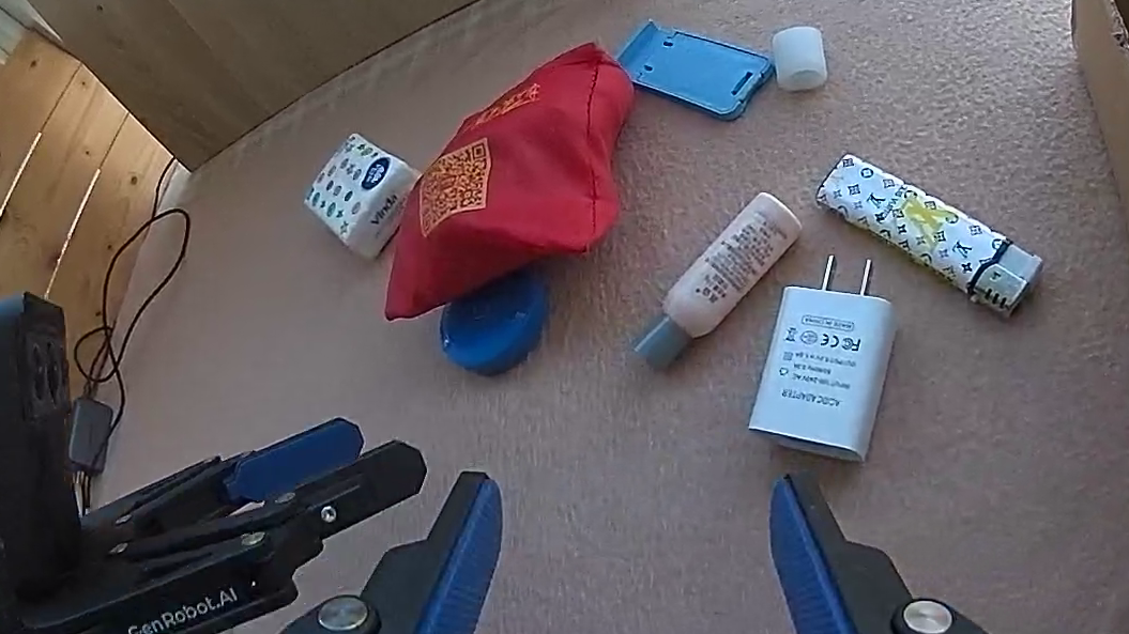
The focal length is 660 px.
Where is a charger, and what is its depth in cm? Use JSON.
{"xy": [822, 380], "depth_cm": 18.5}
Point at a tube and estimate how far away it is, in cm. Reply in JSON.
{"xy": [763, 230], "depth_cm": 21.9}
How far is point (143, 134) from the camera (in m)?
0.609
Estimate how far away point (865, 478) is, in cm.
18.9
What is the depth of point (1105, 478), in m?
0.153
